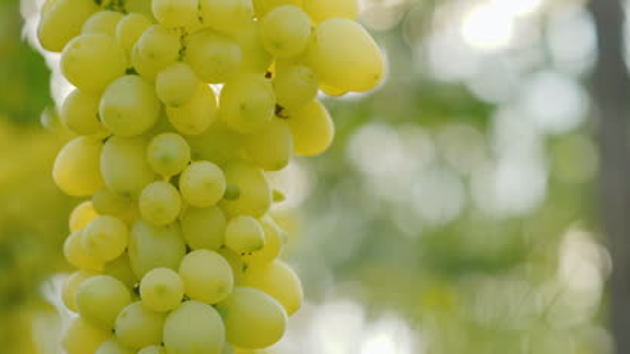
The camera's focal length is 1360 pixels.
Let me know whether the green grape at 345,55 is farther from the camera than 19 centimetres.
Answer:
yep
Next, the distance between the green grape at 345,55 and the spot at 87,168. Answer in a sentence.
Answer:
The segment joining the green grape at 345,55 and the spot at 87,168 has a length of 8.0 centimetres.
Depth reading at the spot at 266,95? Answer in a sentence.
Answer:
The distance from the camera to the spot at 266,95 is 37.0 centimetres.
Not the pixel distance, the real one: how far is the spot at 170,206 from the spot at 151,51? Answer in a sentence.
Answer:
The Euclidean distance from the spot at 170,206 to the spot at 151,51 measures 4.2 centimetres.
